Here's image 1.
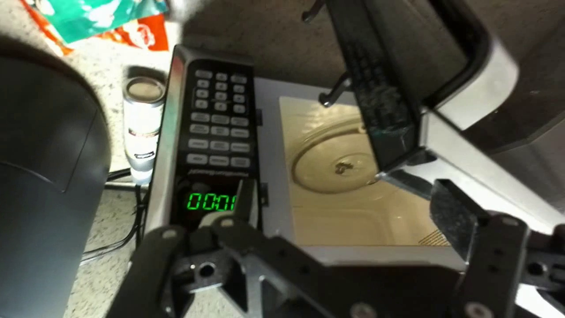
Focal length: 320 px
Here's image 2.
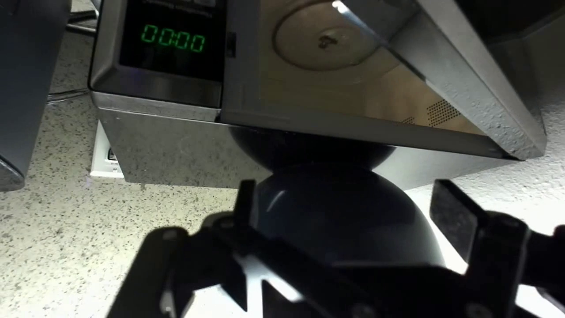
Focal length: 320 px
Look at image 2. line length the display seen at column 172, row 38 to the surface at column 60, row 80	411 millimetres
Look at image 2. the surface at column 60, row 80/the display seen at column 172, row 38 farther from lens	The surface at column 60, row 80
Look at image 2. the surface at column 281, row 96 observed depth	639 millimetres
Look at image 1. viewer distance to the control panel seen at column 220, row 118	315 millimetres
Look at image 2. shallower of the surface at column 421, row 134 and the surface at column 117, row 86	The surface at column 117, row 86
